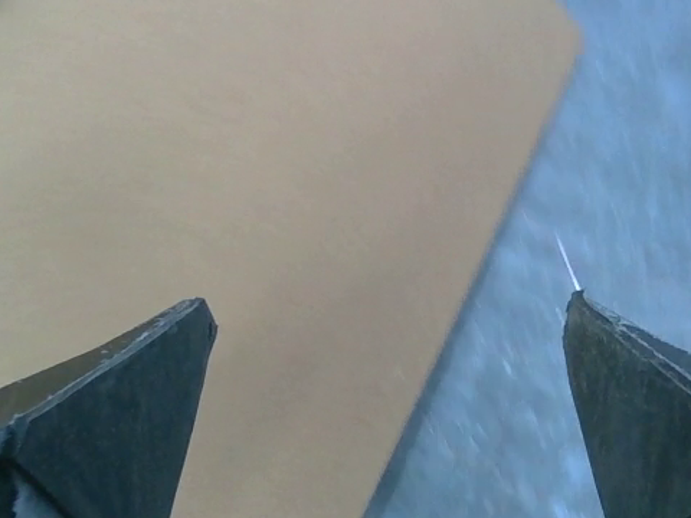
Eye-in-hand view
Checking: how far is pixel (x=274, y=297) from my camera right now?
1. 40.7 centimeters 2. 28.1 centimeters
2

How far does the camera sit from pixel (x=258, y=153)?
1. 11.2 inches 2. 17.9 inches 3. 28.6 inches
1

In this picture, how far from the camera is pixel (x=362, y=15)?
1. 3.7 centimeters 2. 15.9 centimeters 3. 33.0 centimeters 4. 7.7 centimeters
3

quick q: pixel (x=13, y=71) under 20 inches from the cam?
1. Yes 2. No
1

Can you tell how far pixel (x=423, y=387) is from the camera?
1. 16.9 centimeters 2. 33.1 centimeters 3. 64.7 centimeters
2

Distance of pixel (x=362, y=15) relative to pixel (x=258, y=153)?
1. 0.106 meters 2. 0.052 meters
1

